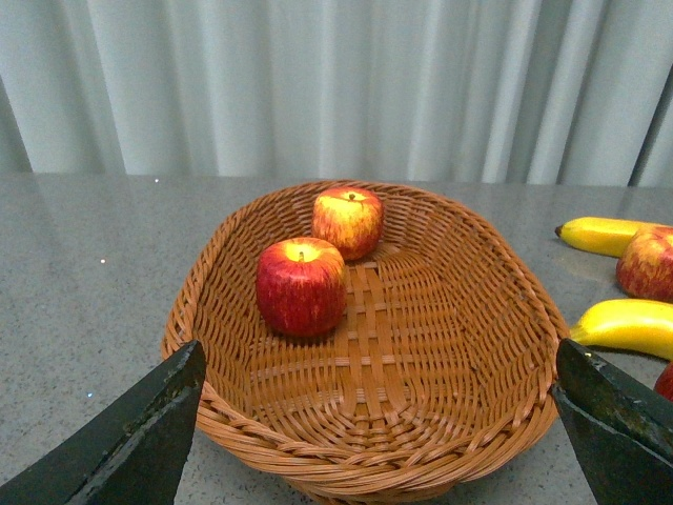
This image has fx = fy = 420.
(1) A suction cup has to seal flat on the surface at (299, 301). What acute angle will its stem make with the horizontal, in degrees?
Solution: 3°.
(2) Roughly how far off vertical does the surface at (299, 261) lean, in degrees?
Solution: 85°.
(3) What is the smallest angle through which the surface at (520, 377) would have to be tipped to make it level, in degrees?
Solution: 64°.
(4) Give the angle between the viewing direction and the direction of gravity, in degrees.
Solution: 61°.
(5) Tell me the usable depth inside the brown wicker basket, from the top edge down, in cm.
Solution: 6.0 cm.
